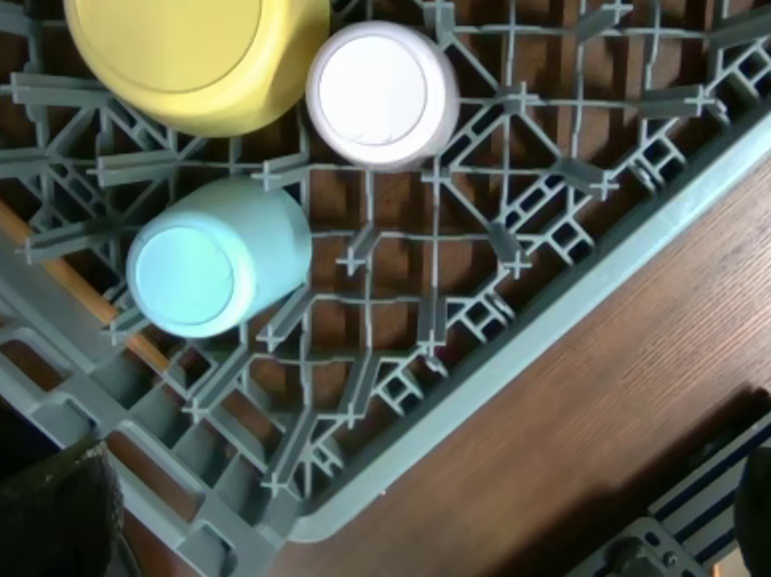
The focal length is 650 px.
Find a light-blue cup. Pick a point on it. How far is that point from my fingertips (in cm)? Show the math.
Where the fingertips would meet: pixel (422, 478), depth ≈ 9.5 cm
Light-blue cup: pixel (218, 258), depth ≈ 27.8 cm
Ahead = object depth - fingertip depth = 27.8 - 9.5 = 18.3 cm
Right of the fingertips ≈ -8.8 cm
Down from the fingertips ≈ -2.7 cm
Distance = sqrt(ahead^2 + right^2 + down^2) = sqrt(18.3^2 + (-8.8)^2 + (-2.7)^2) = 20.5 cm
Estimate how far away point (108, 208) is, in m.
0.370
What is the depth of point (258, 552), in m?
0.347
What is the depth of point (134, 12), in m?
0.274
